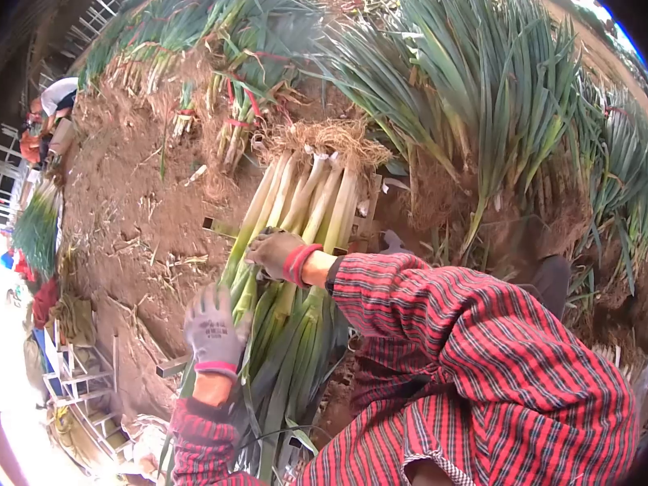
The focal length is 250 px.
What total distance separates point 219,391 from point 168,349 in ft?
2.903

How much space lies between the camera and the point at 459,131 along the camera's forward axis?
0.658m

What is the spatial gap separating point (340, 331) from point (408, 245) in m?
0.397

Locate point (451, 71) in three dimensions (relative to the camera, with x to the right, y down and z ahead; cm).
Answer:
(37.6, -51.2, 53.5)

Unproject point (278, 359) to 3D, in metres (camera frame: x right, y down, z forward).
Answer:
(-0.084, 0.215, 0.420)

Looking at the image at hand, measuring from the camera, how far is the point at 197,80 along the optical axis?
81.0 cm

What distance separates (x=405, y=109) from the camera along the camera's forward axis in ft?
2.354

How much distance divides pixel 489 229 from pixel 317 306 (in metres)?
0.630

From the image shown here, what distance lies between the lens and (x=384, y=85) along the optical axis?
72.2 cm

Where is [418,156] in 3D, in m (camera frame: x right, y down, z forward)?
(0.319, -0.295, 0.765)

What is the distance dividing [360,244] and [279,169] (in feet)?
0.933

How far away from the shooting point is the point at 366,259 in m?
0.328

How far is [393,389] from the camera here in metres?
0.374

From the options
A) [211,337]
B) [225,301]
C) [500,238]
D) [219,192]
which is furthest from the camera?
[219,192]

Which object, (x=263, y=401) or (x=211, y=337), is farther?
(x=263, y=401)

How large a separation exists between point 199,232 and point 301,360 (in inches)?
31.64

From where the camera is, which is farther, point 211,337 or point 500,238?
point 500,238

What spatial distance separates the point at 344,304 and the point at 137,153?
1.696 meters

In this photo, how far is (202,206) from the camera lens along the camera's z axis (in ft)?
3.307

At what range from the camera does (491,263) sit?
0.723m

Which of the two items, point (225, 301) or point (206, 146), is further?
point (206, 146)

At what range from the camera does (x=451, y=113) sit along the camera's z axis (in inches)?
26.14

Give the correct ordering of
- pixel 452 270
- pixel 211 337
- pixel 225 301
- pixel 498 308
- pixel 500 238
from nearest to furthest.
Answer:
pixel 498 308 < pixel 452 270 < pixel 211 337 < pixel 225 301 < pixel 500 238
